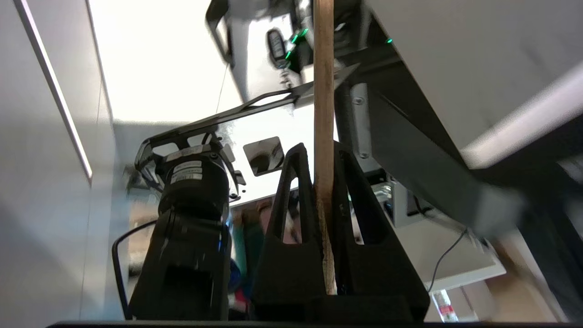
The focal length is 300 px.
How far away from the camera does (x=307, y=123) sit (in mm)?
411

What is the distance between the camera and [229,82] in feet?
3.597

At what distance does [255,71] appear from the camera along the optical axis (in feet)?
2.470

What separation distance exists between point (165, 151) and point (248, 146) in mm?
117

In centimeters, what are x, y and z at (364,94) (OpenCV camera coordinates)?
(9.3, -9.2, 37.2)

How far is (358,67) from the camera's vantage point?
0.385m

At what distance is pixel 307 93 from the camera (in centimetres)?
39.1

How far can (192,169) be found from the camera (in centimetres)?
37.7

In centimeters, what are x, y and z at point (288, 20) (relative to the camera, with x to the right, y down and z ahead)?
(-0.6, -34.7, 69.6)

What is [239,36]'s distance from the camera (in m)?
0.664

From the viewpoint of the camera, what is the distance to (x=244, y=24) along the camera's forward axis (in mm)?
640

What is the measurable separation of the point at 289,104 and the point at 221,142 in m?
0.109

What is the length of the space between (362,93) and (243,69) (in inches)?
17.98

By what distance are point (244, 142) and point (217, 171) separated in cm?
5.5

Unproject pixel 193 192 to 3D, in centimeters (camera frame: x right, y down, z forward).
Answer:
(-11.6, 3.0, 35.0)

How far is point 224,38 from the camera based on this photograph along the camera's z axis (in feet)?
2.294
